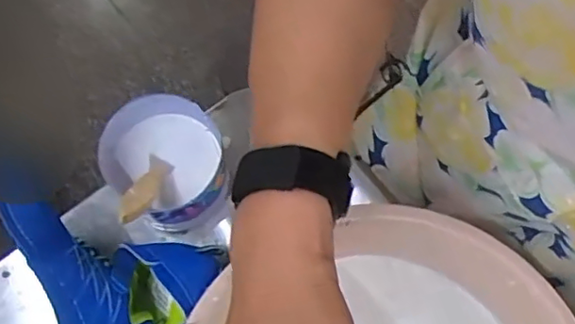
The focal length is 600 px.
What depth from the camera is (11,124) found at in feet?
4.543

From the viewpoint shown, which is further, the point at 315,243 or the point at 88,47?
the point at 88,47

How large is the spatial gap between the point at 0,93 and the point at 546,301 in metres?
1.284

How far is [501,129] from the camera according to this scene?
16.06 inches

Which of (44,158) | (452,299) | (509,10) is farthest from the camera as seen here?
(44,158)

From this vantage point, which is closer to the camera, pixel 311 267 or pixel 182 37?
pixel 311 267

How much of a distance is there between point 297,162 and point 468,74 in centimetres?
21.4

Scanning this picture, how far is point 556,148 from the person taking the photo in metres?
0.314

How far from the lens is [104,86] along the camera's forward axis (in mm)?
1477

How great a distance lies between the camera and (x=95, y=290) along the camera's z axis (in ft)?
1.514

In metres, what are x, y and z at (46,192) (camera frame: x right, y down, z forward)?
(-0.570, 0.072, 1.423)

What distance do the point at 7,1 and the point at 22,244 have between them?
1170mm

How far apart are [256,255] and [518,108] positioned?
16.0 cm

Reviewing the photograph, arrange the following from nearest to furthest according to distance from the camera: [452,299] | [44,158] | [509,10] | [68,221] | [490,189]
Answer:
[509,10] < [490,189] < [452,299] < [68,221] < [44,158]

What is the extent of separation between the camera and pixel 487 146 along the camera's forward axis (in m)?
0.443

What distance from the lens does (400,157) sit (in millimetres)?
581

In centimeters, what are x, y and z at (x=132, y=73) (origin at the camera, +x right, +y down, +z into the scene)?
(-39.1, -22.2, 151.8)

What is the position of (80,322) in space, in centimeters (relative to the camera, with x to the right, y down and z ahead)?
(-15.6, 12.1, 45.4)

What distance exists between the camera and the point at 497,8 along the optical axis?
0.876 ft

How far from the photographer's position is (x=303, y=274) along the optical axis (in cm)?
26.1

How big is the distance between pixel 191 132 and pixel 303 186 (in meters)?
0.308

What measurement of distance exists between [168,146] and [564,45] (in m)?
0.384

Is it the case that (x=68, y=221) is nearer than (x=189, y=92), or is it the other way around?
(x=68, y=221)
